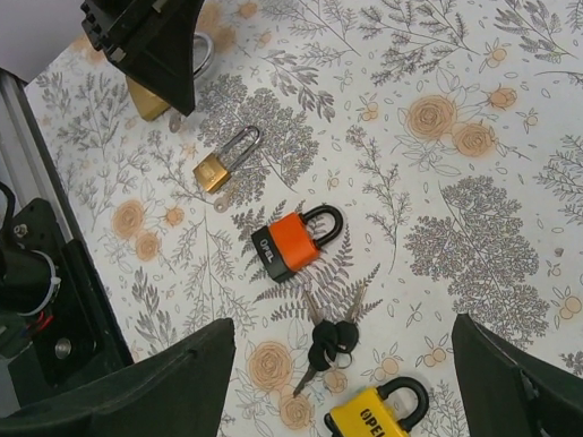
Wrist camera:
- How far are the tips of the gripper jaws from the key at (349, 334)? Give it in centimeters. Round it. Don't use digits.
- nineteen centimetres
- gripper has to go left to reach the brass padlock at (213, 172)? (yes/no)
- yes
- How far must you still advance to be level with the brass padlock at (213, 172)? Give it in centimeters. Round it. Don't use digits.
- twenty-four centimetres
